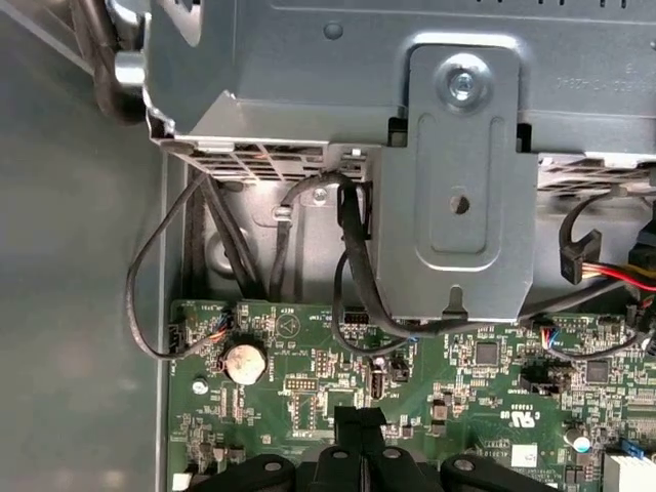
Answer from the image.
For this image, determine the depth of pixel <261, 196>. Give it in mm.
222 mm
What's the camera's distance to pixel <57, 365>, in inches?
4.9 in
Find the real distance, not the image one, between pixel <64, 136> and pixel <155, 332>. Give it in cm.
10.1 cm
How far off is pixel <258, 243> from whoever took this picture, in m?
0.223 m
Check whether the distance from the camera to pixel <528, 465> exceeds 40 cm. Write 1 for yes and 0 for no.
0
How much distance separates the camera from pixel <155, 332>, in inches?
7.6 in
